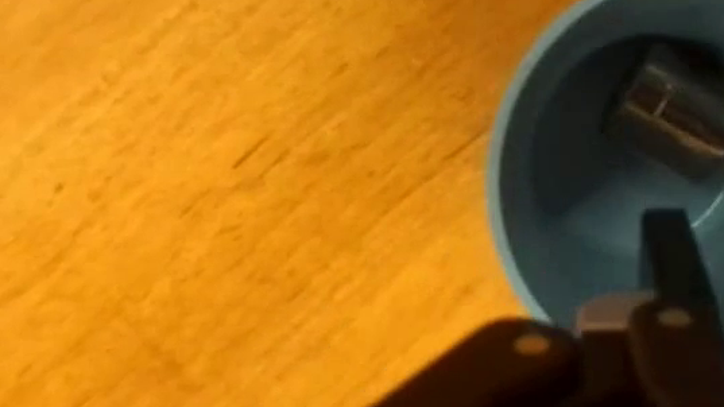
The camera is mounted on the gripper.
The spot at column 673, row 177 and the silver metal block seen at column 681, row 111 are 2.0 cm apart.
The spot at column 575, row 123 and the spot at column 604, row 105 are 0.9 cm apart.
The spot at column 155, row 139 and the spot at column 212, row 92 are 1.8 cm apart.
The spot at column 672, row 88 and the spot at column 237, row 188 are 11.0 cm apart.
